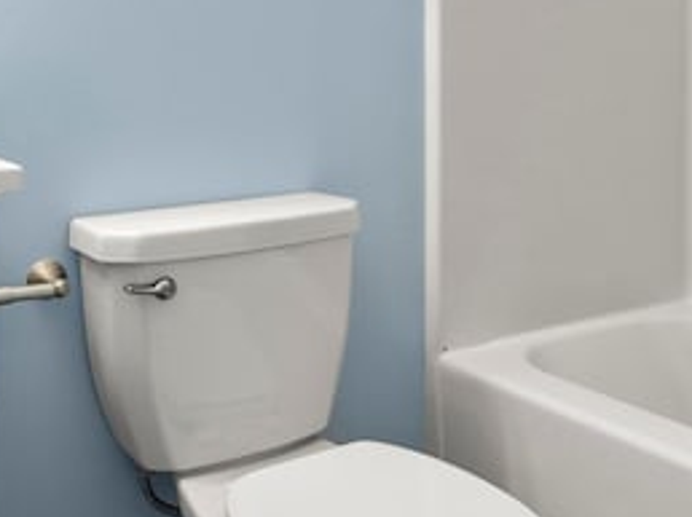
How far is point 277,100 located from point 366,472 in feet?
2.09

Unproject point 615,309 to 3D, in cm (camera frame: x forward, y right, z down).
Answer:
(207, 55, 10)

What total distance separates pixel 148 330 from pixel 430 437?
2.30 ft

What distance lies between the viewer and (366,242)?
1.79 metres

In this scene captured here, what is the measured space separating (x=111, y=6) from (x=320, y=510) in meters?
0.77

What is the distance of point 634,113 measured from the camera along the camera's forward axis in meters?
2.06

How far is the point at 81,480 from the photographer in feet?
5.03

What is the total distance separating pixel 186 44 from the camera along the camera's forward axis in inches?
60.7

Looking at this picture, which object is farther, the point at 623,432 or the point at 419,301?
the point at 419,301

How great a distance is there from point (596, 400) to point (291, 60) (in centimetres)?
72

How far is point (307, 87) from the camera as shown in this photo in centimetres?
168

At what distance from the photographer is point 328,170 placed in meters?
1.72

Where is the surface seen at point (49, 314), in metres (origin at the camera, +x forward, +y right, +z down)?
(1.47, -0.42, 0.08)

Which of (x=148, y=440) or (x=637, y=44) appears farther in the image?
(x=637, y=44)

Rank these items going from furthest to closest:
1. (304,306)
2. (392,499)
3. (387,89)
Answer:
(387,89), (304,306), (392,499)

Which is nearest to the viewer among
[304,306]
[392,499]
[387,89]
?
[392,499]

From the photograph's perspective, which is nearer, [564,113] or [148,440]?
[148,440]

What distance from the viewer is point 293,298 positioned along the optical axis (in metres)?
1.48

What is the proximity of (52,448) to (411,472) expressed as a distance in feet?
1.77

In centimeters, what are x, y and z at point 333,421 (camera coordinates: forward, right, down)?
(179, -2, 28)

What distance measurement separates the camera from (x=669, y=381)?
2.01 meters

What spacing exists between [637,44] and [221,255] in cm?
109

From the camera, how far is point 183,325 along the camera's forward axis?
1393 mm
